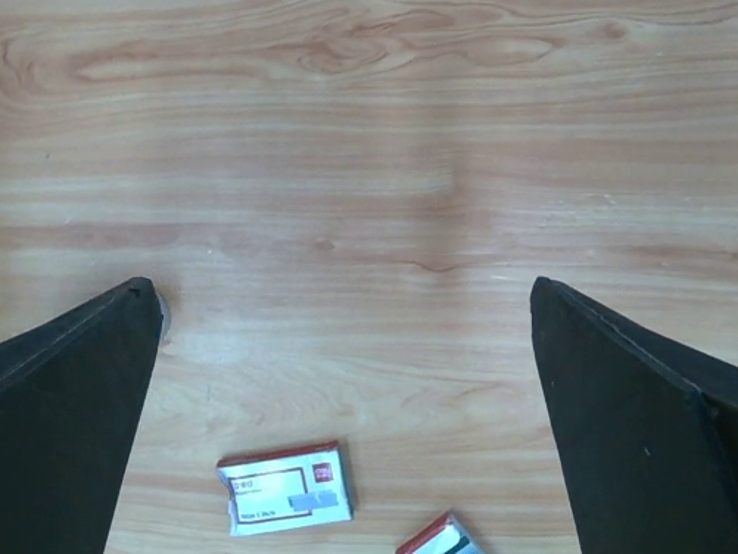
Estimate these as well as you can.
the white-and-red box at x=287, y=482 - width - 4.2 cm
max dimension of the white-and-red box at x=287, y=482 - 6.4 cm
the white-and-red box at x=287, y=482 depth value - 33.5 cm
